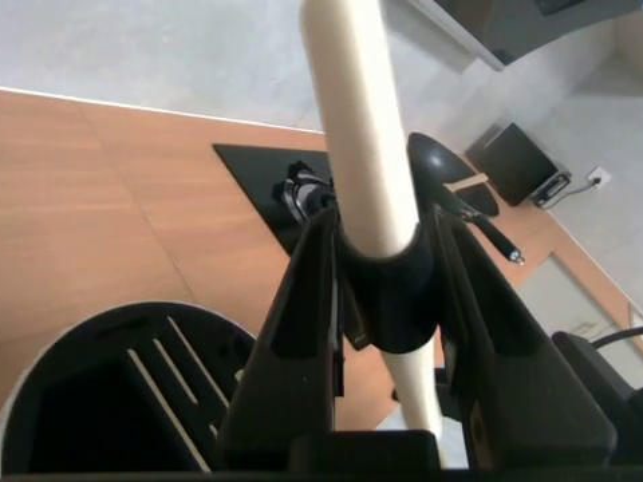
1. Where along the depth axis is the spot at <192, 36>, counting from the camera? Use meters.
Estimated at 0.703 meters.
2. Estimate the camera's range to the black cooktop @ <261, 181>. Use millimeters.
About 790 millimeters from the camera.
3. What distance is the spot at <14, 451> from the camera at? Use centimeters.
That's 16.2 centimeters.
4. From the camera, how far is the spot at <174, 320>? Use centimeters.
Roughly 23.3 centimeters.
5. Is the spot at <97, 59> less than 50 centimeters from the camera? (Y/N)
N.
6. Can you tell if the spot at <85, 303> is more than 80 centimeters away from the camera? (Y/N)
N.
